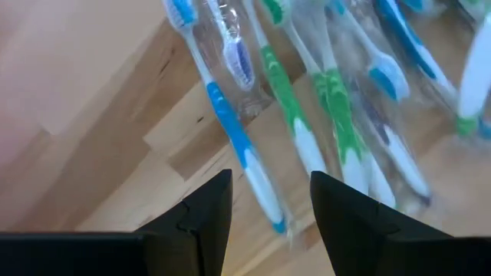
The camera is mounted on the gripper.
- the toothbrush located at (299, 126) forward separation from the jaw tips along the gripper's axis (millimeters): 71
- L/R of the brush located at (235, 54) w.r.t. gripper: left
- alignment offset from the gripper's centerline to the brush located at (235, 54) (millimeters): 18 to the left / 53 up
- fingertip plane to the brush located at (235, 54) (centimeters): 7
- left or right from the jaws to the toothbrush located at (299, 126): right
